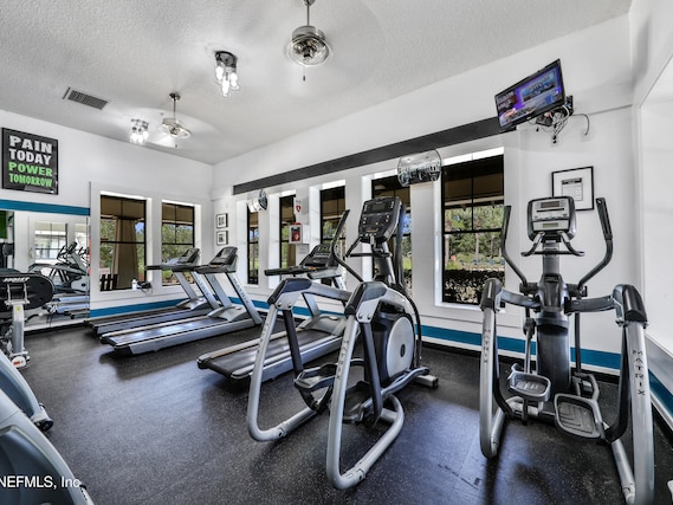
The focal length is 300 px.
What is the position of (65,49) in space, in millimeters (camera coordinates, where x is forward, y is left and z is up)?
(3042, 2834, 2126)

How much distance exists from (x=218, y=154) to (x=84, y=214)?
8.79 ft

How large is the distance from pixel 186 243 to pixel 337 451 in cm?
638

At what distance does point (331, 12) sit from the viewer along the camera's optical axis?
2.69 meters

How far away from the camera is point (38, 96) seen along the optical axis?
3.95 m

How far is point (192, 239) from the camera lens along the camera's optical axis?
268 inches

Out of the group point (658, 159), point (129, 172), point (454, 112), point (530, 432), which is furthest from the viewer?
point (129, 172)

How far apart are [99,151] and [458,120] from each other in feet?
19.7

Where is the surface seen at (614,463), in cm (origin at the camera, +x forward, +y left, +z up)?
(177, -159, -121)

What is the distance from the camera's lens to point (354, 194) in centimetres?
455

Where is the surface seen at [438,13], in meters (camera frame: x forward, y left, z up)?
(2.76, -0.92, 2.18)

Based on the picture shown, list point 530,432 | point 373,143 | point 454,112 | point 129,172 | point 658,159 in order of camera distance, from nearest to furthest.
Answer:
point 530,432, point 658,159, point 454,112, point 373,143, point 129,172

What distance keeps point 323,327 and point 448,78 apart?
3552mm

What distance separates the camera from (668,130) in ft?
8.09

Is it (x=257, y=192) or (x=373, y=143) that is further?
(x=257, y=192)

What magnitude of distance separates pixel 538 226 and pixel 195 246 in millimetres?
6491

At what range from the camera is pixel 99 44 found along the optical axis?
2991 mm

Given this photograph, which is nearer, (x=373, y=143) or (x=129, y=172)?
(x=373, y=143)

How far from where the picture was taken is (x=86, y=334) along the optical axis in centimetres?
456

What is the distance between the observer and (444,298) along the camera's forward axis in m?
4.06

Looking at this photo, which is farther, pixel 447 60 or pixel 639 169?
pixel 447 60

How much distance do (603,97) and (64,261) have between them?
753 centimetres

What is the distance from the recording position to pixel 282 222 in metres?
5.96
